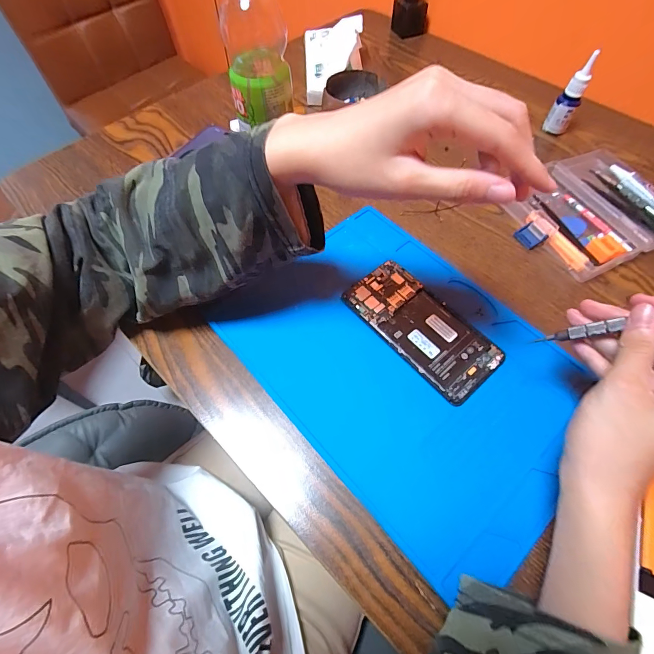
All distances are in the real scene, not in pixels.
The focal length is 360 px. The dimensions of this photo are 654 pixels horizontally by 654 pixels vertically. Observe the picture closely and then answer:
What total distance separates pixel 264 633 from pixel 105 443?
1.081 ft

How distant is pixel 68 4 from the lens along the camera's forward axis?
39.03 inches

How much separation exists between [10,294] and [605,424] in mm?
378

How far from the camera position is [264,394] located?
0.320 meters

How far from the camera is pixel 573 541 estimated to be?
0.655 ft

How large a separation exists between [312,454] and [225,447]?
0.071 meters

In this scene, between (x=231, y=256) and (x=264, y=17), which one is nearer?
(x=231, y=256)

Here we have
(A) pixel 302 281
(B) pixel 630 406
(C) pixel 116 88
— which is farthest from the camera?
(C) pixel 116 88

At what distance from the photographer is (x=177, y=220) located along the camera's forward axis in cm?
26.6

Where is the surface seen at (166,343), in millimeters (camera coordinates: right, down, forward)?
(-149, 15, 340)

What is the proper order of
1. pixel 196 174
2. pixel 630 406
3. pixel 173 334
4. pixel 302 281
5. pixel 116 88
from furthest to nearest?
pixel 116 88 → pixel 302 281 → pixel 173 334 → pixel 196 174 → pixel 630 406

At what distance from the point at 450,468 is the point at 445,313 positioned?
0.142 metres

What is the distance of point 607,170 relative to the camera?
0.463m

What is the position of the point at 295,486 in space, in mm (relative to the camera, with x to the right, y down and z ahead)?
(-25, 124, 283)

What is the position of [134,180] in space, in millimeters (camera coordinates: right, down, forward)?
(-154, -117, 292)

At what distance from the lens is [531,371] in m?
0.327

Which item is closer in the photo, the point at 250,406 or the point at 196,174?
the point at 196,174

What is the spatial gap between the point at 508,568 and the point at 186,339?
0.315 meters

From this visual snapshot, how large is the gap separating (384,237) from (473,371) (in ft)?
0.573

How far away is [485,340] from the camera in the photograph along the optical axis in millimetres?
341

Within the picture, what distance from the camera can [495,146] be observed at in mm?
182

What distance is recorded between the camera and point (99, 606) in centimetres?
25.9

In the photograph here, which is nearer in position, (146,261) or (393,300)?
(146,261)
